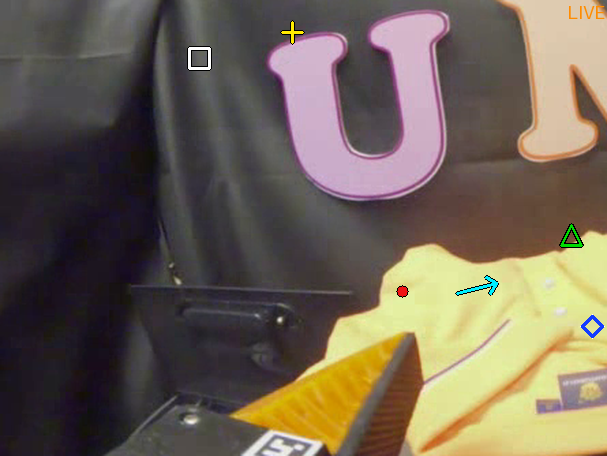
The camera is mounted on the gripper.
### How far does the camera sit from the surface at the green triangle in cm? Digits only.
53.0

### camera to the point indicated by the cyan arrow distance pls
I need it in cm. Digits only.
28.6

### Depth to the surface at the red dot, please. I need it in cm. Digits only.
31.0

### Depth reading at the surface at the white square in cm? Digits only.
72.3

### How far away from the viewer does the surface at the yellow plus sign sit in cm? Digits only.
65.6

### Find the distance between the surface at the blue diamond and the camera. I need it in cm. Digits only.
20.1

